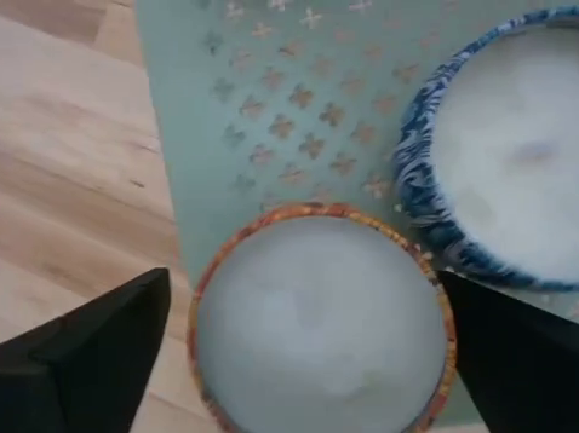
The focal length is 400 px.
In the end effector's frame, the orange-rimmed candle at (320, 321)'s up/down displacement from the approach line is 7 mm down.
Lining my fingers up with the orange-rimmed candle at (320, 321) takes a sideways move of 4 mm right.
